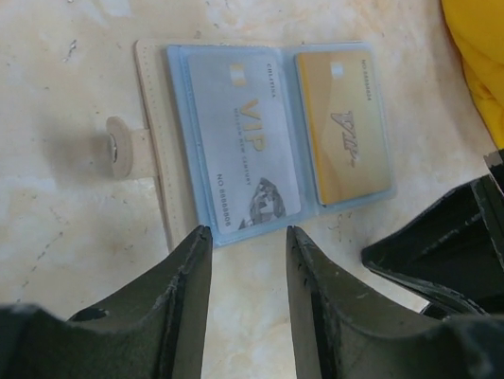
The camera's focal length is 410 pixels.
the card holder at 281,107 separation from fingertips (m) = 0.094
the white VIP credit card at 236,88 side-to-side offset from the gripper axis (m) = left 0.006
end effector approach offset of the white VIP credit card at 236,88 (m) = 0.086
distance from fingertips to the gold card at 337,72 (m) = 0.130
